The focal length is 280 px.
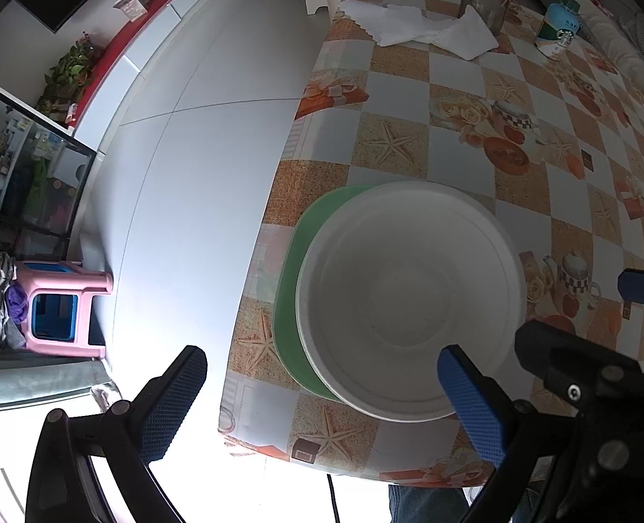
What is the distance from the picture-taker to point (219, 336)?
80.2 centimetres

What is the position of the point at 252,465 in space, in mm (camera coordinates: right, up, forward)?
(-231, -676, 714)

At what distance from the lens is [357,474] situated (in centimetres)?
17.7

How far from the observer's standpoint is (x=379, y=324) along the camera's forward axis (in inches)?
6.84

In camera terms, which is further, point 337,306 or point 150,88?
point 150,88

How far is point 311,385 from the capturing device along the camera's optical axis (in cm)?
15.8

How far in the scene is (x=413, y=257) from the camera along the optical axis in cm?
17.4

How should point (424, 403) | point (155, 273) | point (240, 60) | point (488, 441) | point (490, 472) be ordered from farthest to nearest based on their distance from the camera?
1. point (240, 60)
2. point (155, 273)
3. point (490, 472)
4. point (424, 403)
5. point (488, 441)

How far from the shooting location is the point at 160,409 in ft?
0.214

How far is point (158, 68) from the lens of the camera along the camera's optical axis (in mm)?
1123

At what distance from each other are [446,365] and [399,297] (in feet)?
0.275

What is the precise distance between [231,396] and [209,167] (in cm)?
90.3

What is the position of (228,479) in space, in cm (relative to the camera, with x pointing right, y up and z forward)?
(-33.3, -77.2, 71.0)

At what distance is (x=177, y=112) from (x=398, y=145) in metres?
1.215

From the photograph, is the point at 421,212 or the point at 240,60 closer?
the point at 421,212

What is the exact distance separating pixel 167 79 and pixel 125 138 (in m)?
0.393

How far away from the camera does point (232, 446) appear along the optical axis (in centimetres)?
20.3

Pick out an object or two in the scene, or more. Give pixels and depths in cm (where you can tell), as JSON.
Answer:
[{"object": "green plate", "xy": [304, 250]}, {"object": "white bowl", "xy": [411, 296], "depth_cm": 17.5}]
